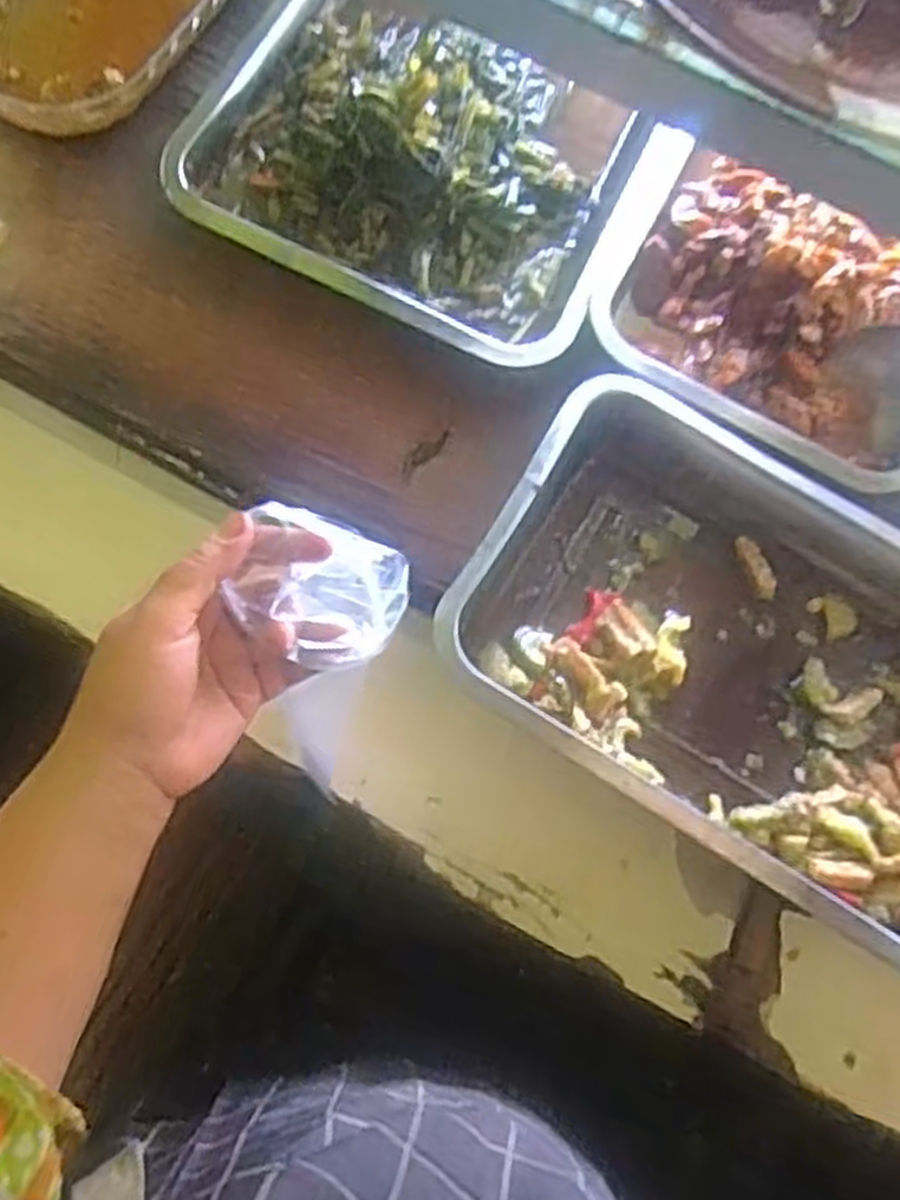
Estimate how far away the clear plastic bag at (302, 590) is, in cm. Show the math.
Edge pixels: (228, 577), (385, 647)
Real size ~ 7.2 cm
Apparent size = sqrt((385 - 228)**2 + (647 - 577)**2) = 172 px
Focal length ~ 930 px
Depth = focal length * real size / apparent size = 930 * 7.2 / 172 = 38.9 cm
